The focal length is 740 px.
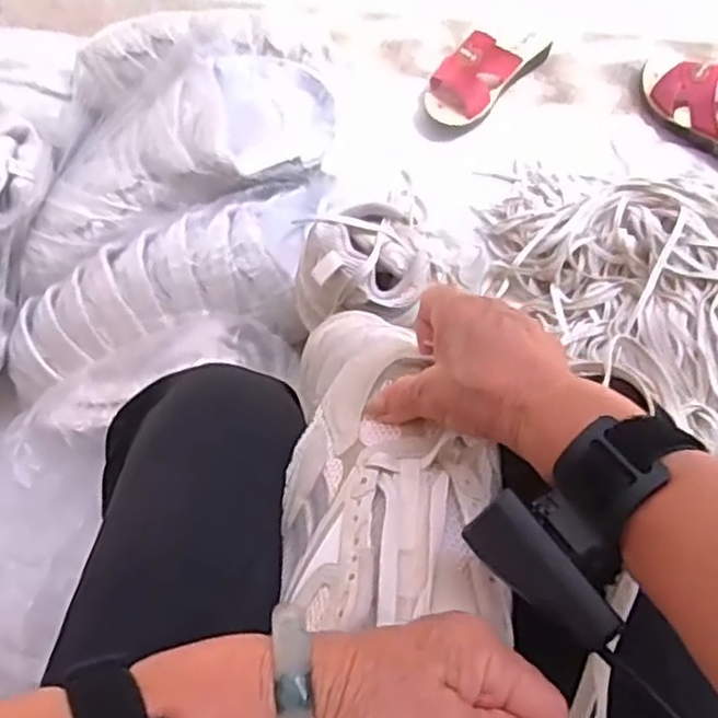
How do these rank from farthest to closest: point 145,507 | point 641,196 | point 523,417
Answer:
point 641,196
point 145,507
point 523,417

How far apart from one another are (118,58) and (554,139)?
22.47 inches

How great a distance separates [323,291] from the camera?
64.6 centimetres

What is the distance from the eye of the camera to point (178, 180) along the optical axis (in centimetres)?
79.8

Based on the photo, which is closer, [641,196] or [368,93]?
[641,196]

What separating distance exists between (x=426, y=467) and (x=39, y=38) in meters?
1.053

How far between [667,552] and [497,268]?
2.203ft

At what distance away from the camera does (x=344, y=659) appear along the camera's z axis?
0.263 metres

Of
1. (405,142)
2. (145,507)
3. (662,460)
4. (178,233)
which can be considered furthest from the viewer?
(405,142)

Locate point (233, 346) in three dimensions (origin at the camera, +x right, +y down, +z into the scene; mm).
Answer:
(-124, -12, 731)

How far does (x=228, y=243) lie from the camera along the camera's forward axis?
777mm

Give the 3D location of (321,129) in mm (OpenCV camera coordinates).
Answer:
(-43, -263, 844)

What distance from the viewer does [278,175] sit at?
82.1cm

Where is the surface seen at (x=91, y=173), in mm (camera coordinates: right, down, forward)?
(-305, -212, 841)

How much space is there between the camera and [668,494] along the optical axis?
26.7cm

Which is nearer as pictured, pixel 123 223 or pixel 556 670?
pixel 556 670

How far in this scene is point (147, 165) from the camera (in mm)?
832

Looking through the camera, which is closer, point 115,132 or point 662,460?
point 662,460

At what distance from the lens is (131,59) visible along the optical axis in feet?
2.944

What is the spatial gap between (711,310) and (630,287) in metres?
0.092

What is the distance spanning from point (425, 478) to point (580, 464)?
0.355 ft

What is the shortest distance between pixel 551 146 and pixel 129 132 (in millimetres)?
542

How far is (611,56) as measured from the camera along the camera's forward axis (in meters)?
1.060
